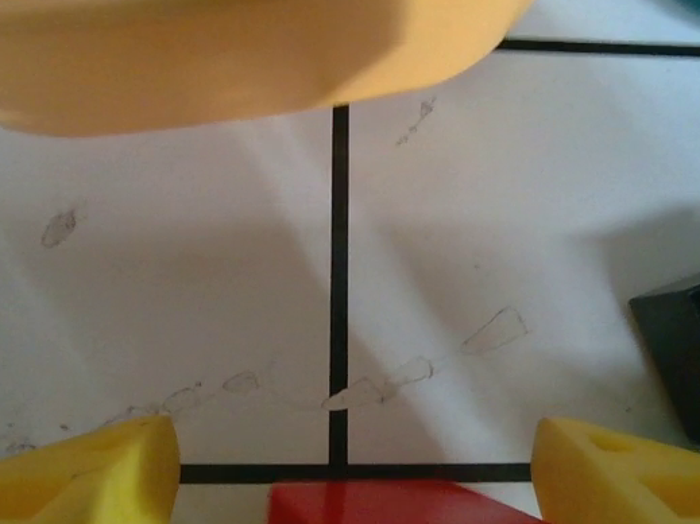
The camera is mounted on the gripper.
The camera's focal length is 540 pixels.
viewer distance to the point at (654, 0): 5.3 inches
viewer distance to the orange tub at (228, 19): 2.7 inches
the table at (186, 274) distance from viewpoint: 4.6 inches
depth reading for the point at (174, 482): 3.7 inches
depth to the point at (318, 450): 4.4 inches
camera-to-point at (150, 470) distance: 3.3 inches
